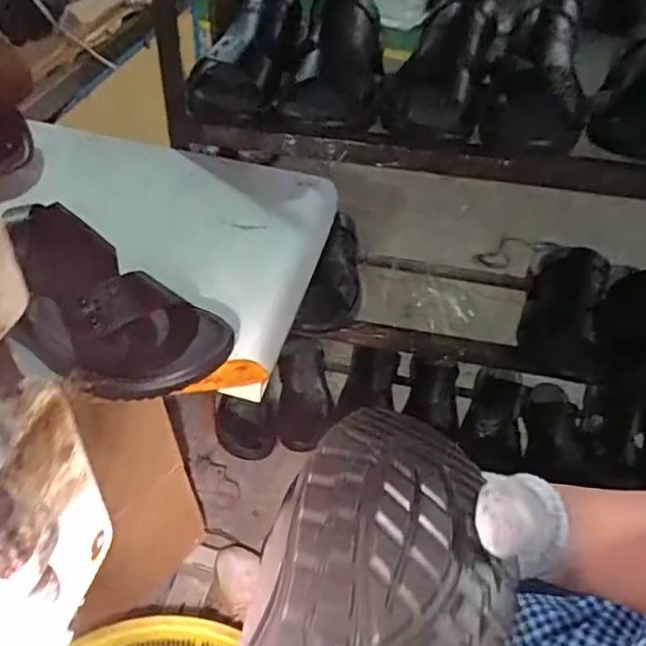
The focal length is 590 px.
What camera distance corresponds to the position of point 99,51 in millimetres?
1128

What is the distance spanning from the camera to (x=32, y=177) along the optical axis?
2.312 ft

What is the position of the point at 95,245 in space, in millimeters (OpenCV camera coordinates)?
(-183, -61, 469)

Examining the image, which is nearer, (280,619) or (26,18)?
(280,619)

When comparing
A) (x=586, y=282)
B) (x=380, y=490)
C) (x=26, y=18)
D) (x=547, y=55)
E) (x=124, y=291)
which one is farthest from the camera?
(x=26, y=18)

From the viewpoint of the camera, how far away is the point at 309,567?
9.82 inches

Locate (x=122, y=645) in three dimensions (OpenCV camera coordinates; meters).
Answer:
(-0.271, 0.436, 0.743)

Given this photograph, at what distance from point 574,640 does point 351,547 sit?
0.31m

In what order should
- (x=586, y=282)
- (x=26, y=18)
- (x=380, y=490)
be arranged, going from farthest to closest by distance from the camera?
(x=26, y=18) > (x=586, y=282) > (x=380, y=490)

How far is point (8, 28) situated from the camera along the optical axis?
111.1 centimetres

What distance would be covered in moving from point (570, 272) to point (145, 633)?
2.619ft

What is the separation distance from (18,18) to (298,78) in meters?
0.68

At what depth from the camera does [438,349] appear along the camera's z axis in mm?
946

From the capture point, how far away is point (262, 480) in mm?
1280

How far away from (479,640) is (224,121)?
2.083ft

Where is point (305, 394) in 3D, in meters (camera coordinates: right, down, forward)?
(-0.037, 0.146, 1.187)

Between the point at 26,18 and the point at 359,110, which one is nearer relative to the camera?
the point at 359,110

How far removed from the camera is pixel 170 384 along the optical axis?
45.6cm

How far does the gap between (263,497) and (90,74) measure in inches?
36.14

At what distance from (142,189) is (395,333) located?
1.468 ft

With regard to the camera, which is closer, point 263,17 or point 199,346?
point 199,346

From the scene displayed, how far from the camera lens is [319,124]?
0.71m

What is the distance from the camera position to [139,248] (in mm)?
679
